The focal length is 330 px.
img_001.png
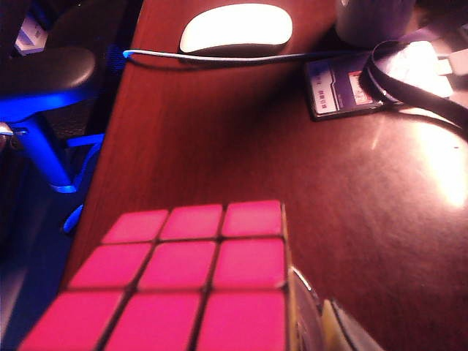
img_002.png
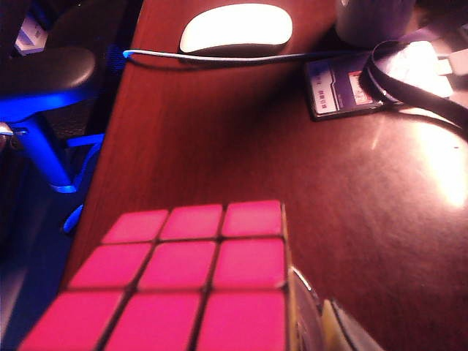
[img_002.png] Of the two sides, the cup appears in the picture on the right.
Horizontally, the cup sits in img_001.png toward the right.
